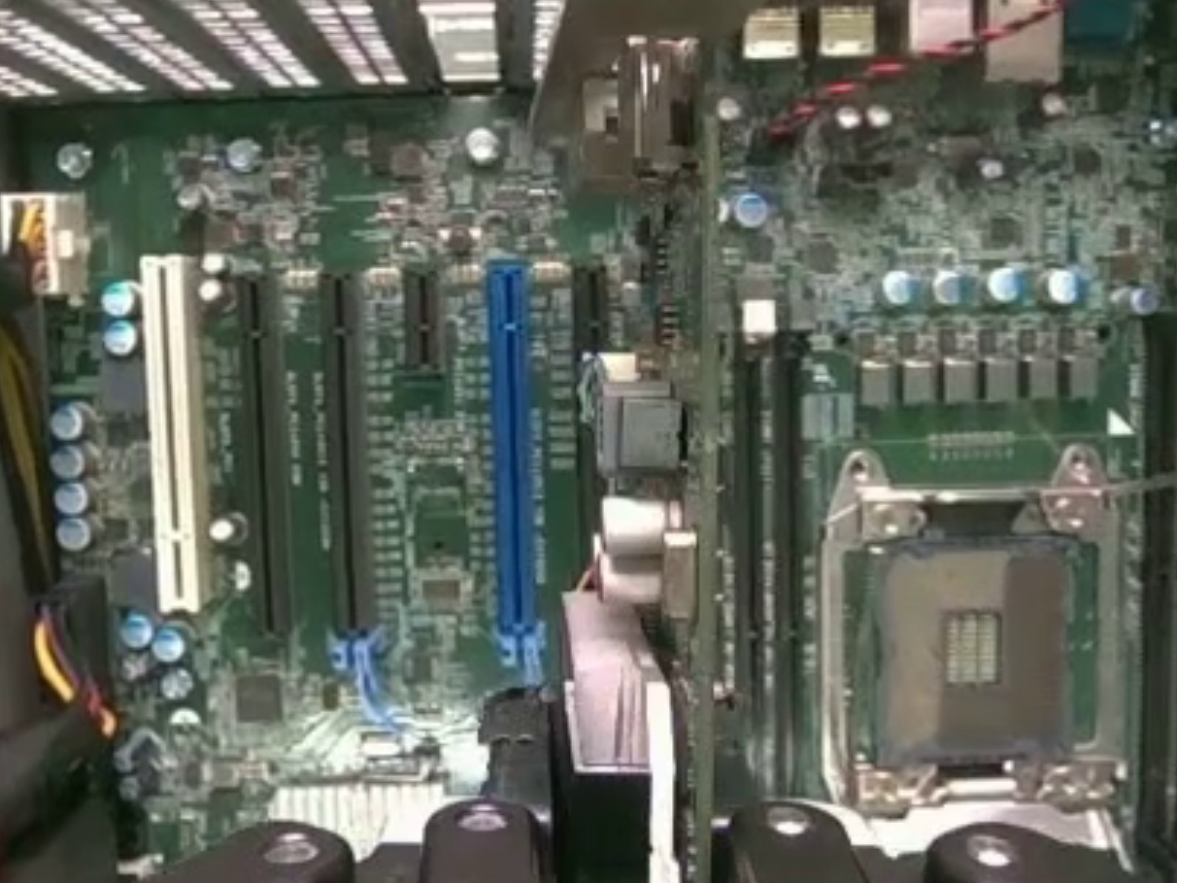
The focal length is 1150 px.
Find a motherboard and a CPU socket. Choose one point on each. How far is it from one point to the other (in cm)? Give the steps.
Motherboard: pixel (406, 558), depth ≈ 28.9 cm
CPU socket: pixel (971, 630), depth ≈ 29.2 cm
Difference across the image ≈ 14.5 cm
Depth difference = 29.2 - 28.9 = 0.3 cm
Straight-line distance = √(difference across the image² + depth difference²) = √(14.5² + 0.3²) = 14.5 cm
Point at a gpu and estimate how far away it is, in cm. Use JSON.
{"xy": [610, 808], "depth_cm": 11.8}
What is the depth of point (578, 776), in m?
0.12
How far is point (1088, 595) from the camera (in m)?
0.29
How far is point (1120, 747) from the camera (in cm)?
29.4
